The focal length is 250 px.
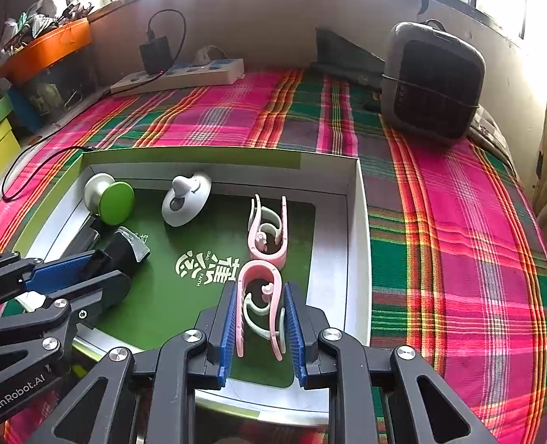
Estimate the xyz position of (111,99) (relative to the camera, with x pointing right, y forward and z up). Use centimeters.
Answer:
(-31.1, 35.9, 24.3)

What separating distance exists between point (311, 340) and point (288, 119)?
0.759 feet

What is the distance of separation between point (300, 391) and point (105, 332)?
0.386 ft

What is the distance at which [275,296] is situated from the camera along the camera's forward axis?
11.3 cm

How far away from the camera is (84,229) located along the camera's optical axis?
147mm

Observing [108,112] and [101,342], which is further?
[108,112]

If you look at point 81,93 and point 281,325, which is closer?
point 281,325

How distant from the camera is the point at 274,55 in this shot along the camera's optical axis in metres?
0.374

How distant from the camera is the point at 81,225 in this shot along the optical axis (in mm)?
163

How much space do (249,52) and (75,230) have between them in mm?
409

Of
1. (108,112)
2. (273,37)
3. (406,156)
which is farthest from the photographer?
(273,37)

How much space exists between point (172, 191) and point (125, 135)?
16.9 centimetres

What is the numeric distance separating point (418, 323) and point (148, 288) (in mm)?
164

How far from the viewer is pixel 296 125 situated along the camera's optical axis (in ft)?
0.791

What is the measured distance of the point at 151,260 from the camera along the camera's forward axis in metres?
0.144

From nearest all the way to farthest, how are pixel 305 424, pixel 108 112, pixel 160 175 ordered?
pixel 305 424, pixel 160 175, pixel 108 112

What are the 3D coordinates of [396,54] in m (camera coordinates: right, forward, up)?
(0.129, 0.186, 0.172)

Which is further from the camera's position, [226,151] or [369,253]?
[226,151]

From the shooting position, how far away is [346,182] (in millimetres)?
162

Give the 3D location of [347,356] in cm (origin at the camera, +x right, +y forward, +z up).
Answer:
(2.4, 6.7, -4.2)

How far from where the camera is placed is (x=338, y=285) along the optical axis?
0.134 metres

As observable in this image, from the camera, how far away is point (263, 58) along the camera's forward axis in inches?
15.01

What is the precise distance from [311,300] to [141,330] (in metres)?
0.099
